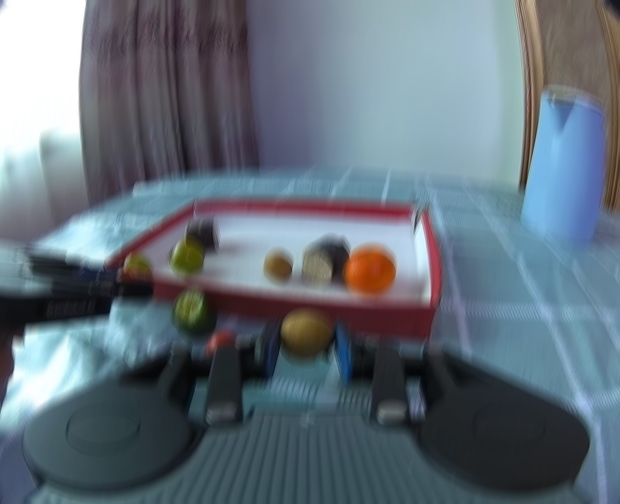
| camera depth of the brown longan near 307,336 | 13 centimeters |
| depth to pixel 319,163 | 128 centimeters |
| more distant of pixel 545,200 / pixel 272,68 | pixel 272,68 |
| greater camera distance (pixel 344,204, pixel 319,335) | pixel 344,204 |
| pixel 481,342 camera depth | 18 centimeters |
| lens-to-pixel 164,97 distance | 89 centimeters |
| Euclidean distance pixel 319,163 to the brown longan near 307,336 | 125 centimeters |
